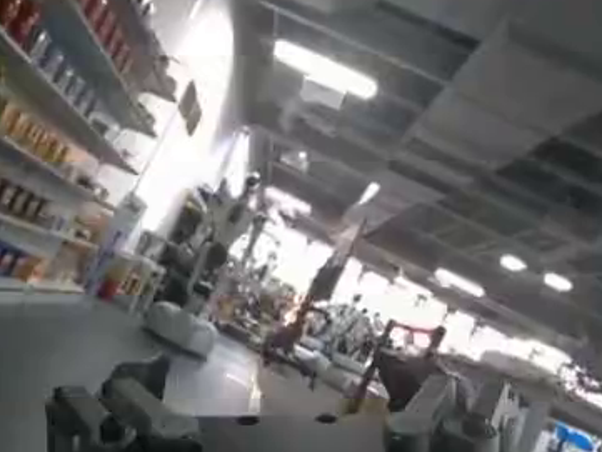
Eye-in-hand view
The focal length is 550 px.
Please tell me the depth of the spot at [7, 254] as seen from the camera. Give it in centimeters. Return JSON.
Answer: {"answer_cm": 307.2}
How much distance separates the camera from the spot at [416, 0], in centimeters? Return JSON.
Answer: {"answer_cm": 579.8}
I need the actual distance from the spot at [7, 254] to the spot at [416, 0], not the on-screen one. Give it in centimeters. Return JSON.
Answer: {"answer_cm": 466.6}
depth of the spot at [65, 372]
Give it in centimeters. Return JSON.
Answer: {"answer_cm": 231.4}
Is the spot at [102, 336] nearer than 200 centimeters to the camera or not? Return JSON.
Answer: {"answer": false}
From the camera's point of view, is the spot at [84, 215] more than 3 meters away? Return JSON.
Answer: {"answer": true}
